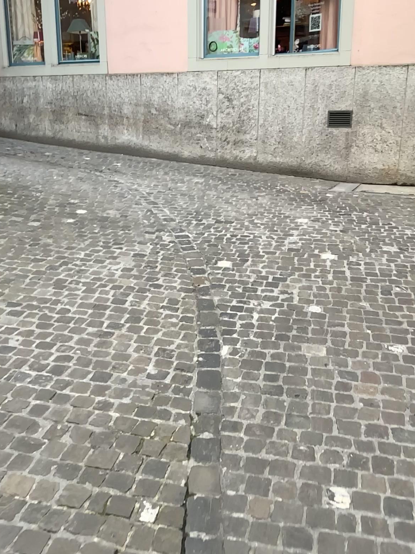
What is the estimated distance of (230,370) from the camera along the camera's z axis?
2753 mm

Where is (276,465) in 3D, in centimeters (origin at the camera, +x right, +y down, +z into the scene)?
(25, 70, 212)

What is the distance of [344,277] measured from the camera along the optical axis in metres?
3.80

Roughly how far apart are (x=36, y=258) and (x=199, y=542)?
2.76m

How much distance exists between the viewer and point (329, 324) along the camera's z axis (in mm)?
3175

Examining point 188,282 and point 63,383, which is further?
point 188,282

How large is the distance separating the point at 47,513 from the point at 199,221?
3308 millimetres

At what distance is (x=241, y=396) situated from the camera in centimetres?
254

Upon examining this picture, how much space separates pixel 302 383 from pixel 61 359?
3.86ft

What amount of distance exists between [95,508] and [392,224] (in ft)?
12.1

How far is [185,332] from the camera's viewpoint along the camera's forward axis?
10.2ft

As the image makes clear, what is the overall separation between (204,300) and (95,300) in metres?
0.67

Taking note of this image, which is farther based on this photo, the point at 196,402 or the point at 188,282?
the point at 188,282

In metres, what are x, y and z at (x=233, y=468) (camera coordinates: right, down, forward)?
(0.10, 0.70, 2.11)

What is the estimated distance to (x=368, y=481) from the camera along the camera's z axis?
2.03 m

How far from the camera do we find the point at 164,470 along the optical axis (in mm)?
2088

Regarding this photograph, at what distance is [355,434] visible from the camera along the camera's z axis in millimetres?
2275

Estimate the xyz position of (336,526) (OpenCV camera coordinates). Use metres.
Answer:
(0.41, 0.80, 1.83)

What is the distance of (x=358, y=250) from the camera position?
4246 mm

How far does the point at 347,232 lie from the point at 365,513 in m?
3.04
